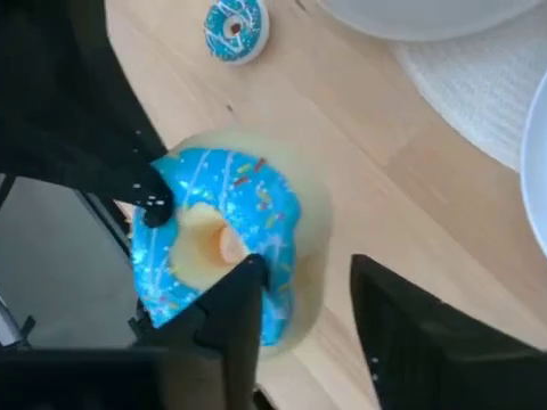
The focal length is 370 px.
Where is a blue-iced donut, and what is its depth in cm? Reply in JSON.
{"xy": [236, 22], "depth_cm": 25.6}
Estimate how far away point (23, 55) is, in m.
0.093
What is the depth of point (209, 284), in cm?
13.0
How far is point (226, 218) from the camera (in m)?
0.118
